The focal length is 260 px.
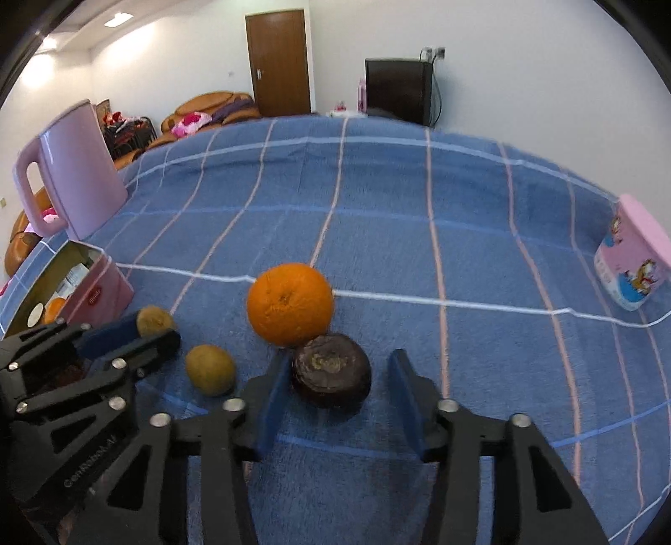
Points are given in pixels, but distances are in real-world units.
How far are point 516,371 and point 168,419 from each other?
166mm

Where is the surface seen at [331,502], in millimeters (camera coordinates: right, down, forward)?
(-3, 94, 84)

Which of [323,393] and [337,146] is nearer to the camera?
[323,393]

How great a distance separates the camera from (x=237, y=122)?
2429 mm

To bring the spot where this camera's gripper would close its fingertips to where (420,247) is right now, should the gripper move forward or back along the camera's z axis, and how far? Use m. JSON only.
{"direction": "forward", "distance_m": 0.058}

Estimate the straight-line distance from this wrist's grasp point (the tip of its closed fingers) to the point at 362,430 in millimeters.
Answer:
38

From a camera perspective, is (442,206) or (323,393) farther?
(442,206)

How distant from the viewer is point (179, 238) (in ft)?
0.699

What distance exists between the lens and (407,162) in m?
0.226

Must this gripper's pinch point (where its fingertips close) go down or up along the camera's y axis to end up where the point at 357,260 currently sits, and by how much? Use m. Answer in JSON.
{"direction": "up", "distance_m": 0.056}

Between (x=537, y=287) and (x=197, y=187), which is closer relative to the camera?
(x=537, y=287)

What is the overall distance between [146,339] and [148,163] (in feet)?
1.214

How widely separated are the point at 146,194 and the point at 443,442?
443 millimetres

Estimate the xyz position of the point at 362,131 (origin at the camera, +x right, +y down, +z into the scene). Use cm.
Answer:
(2.6, -16.5, 23.4)

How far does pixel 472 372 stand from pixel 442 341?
25 mm

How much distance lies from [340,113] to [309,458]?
7.243ft

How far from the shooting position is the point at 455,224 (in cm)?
20.8

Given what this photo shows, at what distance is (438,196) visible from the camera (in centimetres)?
22.3

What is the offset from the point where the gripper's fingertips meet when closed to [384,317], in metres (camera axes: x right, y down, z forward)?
(0.026, -0.020, 0.019)

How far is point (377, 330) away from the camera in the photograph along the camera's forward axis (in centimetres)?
14.3

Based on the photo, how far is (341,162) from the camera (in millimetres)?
239

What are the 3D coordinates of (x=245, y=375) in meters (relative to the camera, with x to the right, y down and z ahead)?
(-0.050, 0.046, 0.127)

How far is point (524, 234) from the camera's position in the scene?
20.0 centimetres

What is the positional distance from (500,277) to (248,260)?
190 mm

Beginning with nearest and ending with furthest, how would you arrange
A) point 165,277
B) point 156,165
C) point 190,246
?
point 165,277 → point 190,246 → point 156,165

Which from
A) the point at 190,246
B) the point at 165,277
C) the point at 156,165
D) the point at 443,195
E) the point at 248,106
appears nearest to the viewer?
the point at 165,277

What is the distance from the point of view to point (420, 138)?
0.726ft
